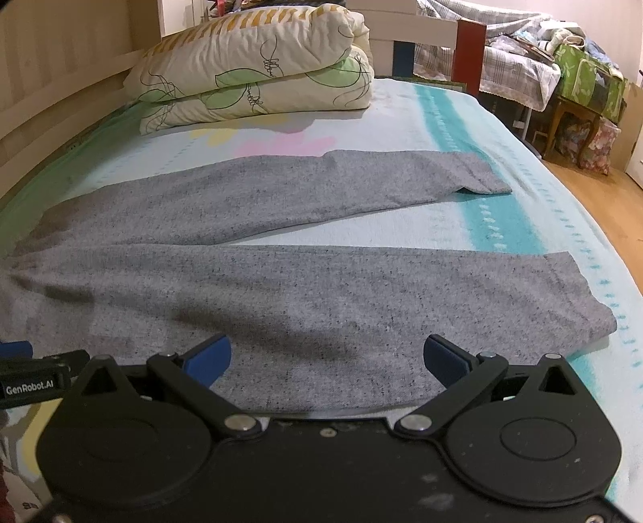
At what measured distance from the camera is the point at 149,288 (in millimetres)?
260

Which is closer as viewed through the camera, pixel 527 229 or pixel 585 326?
pixel 585 326

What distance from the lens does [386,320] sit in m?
0.246

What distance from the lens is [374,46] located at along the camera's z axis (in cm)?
87.0

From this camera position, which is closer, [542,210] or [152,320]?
[152,320]

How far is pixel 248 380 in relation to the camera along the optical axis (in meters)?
0.217

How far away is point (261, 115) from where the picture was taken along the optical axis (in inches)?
24.79

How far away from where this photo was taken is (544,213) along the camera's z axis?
0.385 m

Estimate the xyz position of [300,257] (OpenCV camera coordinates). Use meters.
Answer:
(-0.028, -0.011, 0.290)

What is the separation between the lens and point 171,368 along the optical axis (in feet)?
0.249

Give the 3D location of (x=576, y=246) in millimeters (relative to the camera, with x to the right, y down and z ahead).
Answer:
(364, -34, 333)

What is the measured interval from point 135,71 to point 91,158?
0.284 metres

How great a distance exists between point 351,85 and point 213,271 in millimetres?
513

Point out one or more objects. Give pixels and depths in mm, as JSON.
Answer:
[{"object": "patterned bedsheet", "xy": [502, 225], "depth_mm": 363}, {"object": "folded quilt", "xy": [257, 77], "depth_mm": 556}]

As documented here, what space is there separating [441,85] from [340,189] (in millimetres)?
880

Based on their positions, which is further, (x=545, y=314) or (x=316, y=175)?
(x=316, y=175)

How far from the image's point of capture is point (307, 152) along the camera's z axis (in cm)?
45.9

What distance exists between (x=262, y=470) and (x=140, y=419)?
1.19 inches
